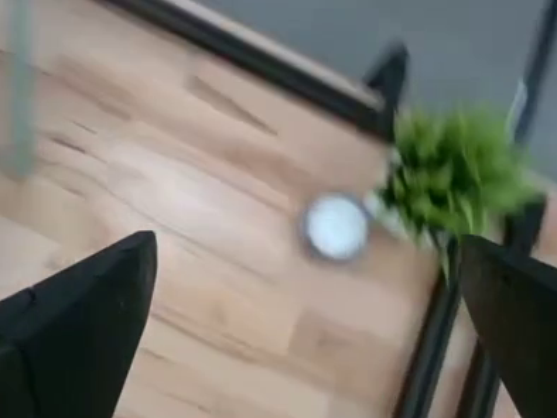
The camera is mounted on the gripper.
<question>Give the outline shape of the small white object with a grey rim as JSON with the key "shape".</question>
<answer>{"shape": "round"}</answer>
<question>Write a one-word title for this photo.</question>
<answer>Tabletop</answer>
<question>Along the viewing direction, how far away is the green plant near (457, 172)?</question>
<answer>30.3 cm, roughly.</answer>
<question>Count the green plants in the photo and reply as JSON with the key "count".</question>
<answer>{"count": 1}</answer>
<question>What direction, left or right, puts the gripper in line with the green plant near (457, 172)?</question>
<answer>Right, judging by the image.</answer>
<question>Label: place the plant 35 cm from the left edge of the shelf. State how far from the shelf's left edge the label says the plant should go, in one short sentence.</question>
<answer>The label says the plant should go 35 cm from the left edge of the shelf.</answer>
